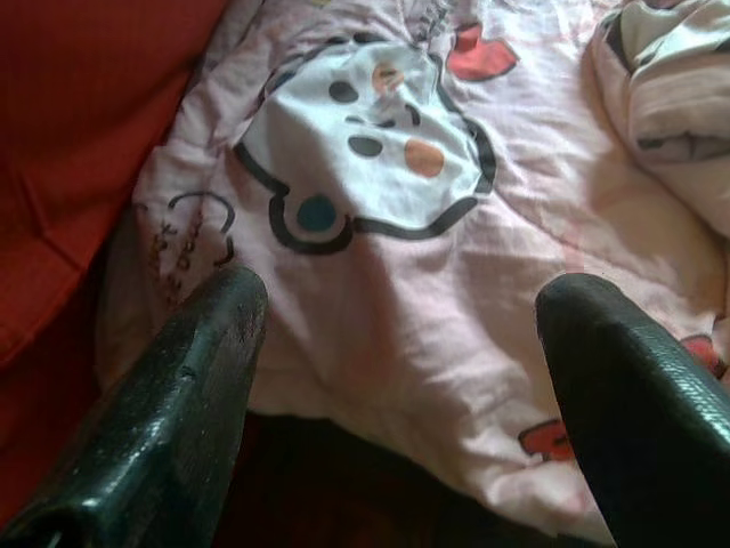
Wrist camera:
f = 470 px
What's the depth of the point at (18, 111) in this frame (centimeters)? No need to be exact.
About 21 centimeters
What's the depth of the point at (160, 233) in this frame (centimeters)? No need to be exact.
About 33 centimeters
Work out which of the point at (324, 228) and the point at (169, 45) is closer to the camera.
The point at (324, 228)
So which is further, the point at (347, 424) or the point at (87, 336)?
The point at (87, 336)
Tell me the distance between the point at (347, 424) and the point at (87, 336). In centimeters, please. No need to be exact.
About 23 centimeters
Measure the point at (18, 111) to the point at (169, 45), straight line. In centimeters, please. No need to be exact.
About 15 centimeters
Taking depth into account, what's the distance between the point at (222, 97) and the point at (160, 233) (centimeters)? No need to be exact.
About 13 centimeters
